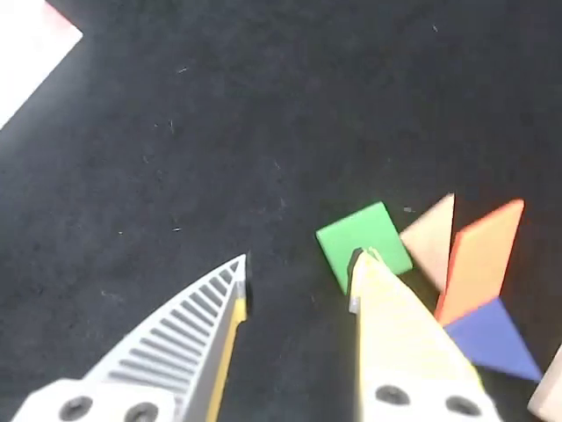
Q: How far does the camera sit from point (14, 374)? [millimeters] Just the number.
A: 192
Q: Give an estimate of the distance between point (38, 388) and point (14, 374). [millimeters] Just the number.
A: 13
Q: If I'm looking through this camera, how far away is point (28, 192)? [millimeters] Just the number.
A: 191
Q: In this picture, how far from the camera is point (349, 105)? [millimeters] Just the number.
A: 194
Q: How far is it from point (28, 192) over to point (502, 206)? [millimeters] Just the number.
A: 229
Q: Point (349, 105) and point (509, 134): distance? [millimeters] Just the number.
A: 80
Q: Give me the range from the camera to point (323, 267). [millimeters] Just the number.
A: 195
